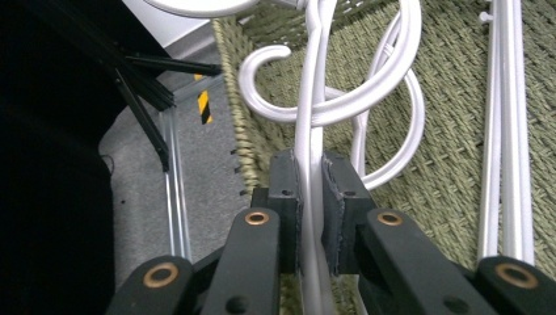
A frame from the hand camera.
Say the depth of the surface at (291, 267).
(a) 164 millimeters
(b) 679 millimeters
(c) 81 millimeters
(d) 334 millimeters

c

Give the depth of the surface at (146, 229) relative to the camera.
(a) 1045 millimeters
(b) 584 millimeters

a

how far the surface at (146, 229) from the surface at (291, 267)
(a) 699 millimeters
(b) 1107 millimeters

b

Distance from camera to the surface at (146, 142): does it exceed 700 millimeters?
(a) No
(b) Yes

b

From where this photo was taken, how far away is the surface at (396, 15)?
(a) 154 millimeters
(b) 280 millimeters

b

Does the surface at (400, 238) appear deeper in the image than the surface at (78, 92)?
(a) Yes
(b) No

b

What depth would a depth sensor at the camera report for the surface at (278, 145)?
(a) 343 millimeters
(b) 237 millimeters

b

